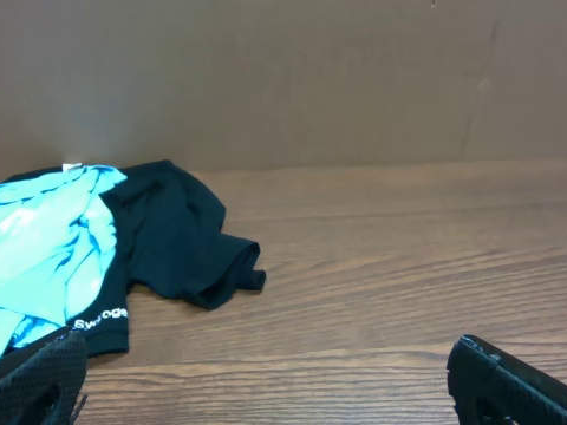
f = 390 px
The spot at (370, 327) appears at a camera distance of 32.8 cm.
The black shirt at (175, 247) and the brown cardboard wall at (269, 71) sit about 29.6 cm from each other.
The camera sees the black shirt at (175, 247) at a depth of 39.1 cm.
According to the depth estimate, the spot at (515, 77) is 59.1 cm from the camera.
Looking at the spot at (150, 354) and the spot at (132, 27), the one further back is the spot at (132, 27).
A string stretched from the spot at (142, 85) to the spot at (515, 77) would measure 55.6 cm.
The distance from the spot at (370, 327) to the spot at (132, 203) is 33.4 cm.
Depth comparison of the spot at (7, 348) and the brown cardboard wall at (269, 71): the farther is the brown cardboard wall at (269, 71).
